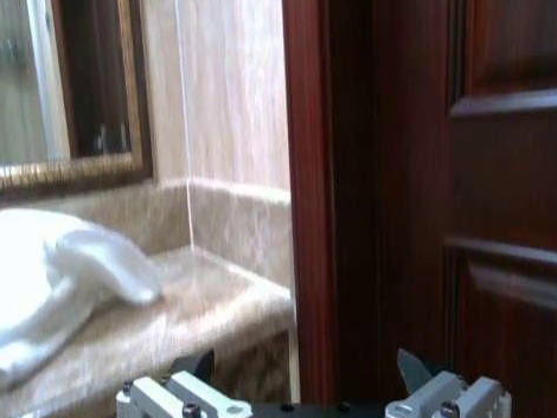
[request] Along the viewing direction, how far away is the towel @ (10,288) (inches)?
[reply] 19.5
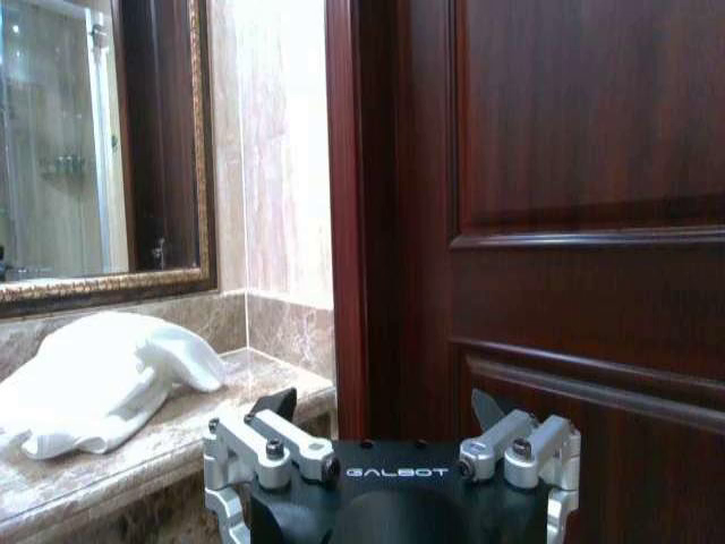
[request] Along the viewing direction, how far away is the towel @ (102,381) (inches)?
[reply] 22.4
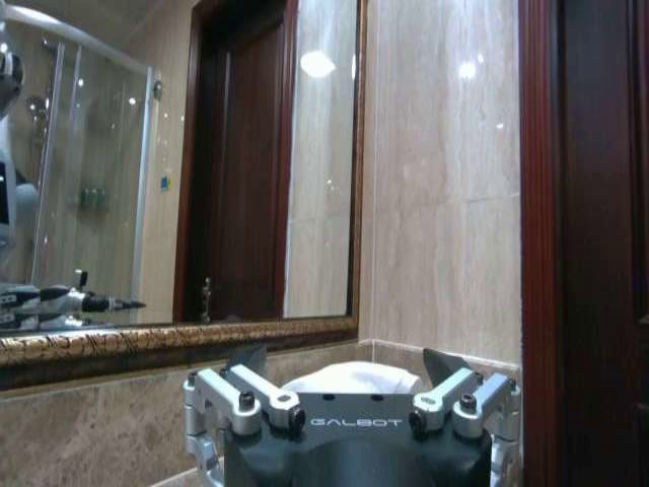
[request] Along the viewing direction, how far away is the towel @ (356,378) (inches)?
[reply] 22.6
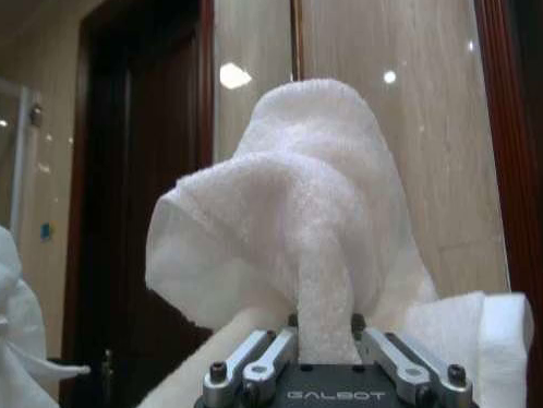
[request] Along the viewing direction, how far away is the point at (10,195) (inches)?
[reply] 71.7
